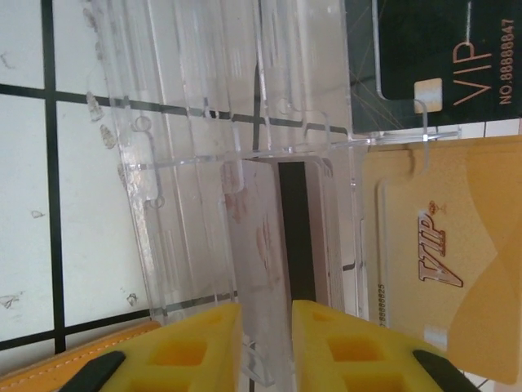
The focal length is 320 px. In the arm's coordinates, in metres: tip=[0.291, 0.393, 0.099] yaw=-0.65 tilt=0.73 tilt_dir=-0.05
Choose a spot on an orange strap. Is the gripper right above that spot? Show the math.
Orange strap: pixel (46, 376)
Where the gripper would land: (167, 260)
Gap right in the image: about -0.053 m
Gap up in the image: about -0.034 m
Image right, in the arm's axes = (cos(yaw), sin(yaw)) = (cos(-0.65), sin(-0.65)) = (0.796, -0.605)
Image up, in the arm's axes = (-sin(yaw), cos(yaw)) = (0.605, 0.796)
Move = gap right * image right + gap up * image up = -0.053 * (0.796, -0.605) + (-0.034) * (0.605, 0.796) = (-0.063, 0.005) m
New position = tip + move = (0.291, 0.393) + (-0.063, 0.005) = (0.228, 0.398) m
Length of the move = sqrt((-0.063)^2 + 0.005^2) = 0.063 m
Lined up (within 0.02 m)? 0.063 >= 0.02, so no
